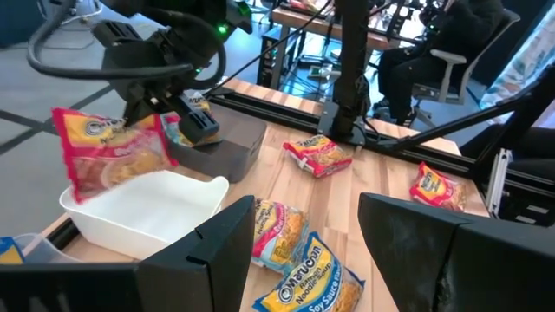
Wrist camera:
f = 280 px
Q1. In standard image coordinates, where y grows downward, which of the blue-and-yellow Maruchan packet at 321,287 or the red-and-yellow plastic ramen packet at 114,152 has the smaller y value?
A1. the red-and-yellow plastic ramen packet

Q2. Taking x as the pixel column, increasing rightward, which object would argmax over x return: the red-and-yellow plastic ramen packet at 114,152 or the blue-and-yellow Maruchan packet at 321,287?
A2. the blue-and-yellow Maruchan packet

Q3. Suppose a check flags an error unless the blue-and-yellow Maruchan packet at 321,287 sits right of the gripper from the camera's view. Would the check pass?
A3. yes

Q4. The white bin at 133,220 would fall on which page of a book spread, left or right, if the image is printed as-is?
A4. left

